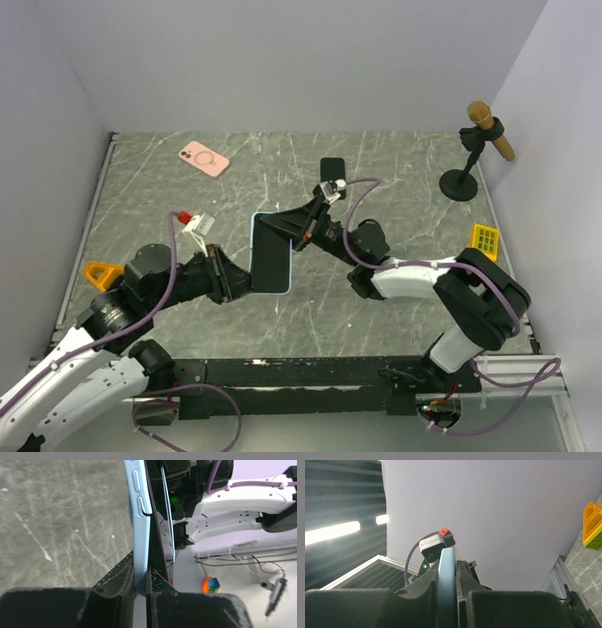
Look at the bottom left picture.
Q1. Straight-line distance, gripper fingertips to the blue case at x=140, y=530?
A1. approximately 2.3in

